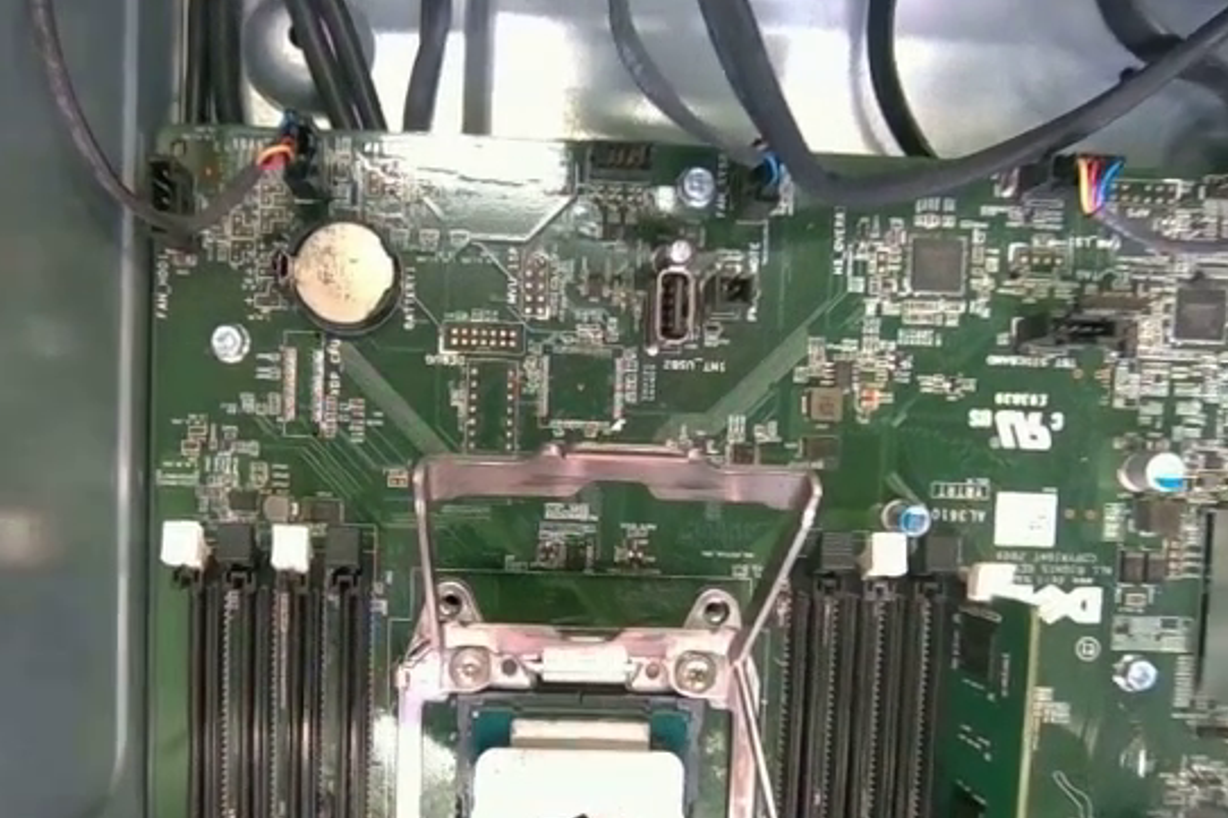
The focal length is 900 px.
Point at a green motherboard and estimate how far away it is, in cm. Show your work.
Pixel: (975, 402)
Edge pixels: (155, 577), (1209, 584)
Apparent span = √((1209 − 155)² + (584 − 577)²) = 1054 px
Real span ≈ 22.9 cm
Depth = focal length × real span / apparent span = 900 × 22.9 / 1054 = 19.6 cm
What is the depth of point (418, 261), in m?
0.187
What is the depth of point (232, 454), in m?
0.188
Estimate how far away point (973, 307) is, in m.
0.192
